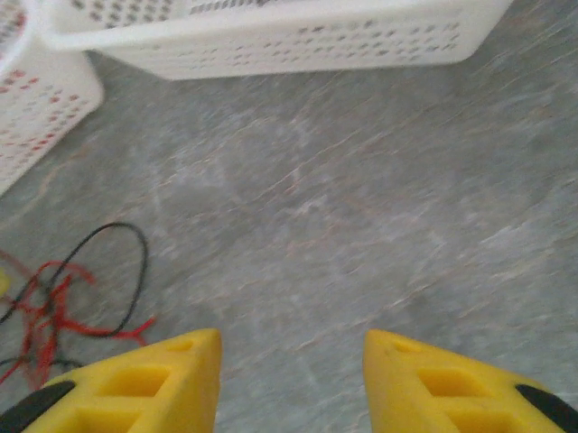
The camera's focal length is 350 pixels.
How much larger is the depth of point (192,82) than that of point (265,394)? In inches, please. 3.6 in
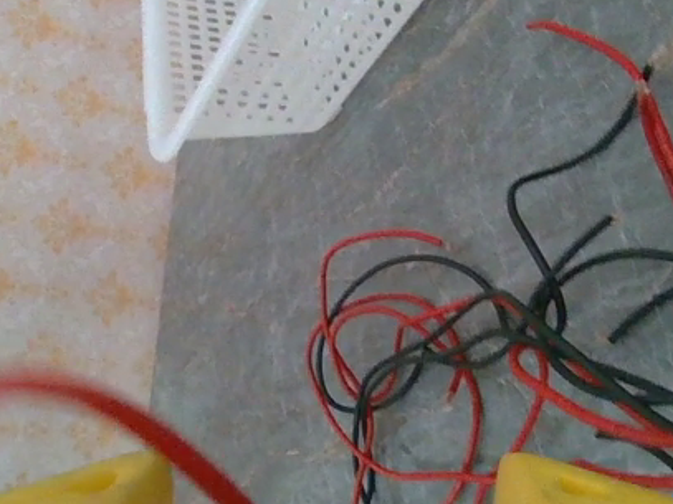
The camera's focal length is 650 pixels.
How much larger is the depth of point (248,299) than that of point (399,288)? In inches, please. 5.9 in
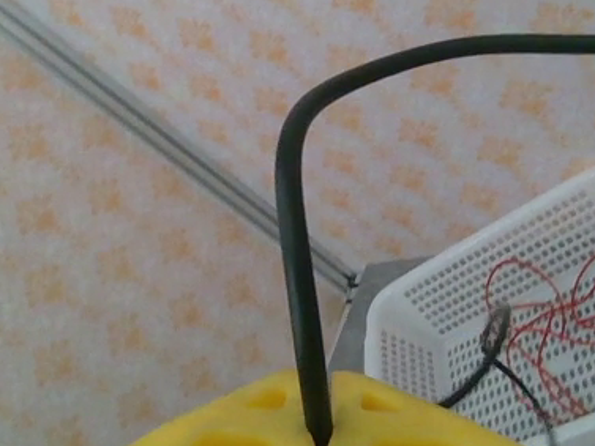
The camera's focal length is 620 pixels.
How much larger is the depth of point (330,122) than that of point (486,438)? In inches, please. 26.9 in
